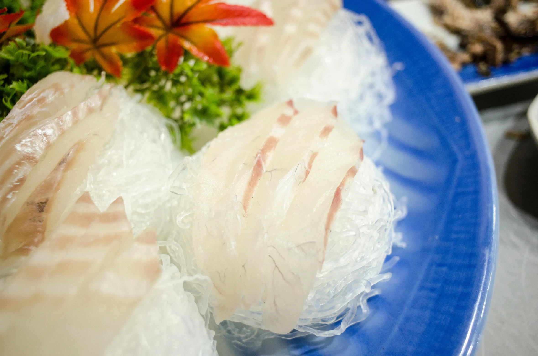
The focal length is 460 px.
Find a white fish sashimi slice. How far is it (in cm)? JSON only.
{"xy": [231, 198], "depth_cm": 14.6}
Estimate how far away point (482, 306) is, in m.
0.16
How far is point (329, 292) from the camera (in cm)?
15.8
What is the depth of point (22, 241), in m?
0.14
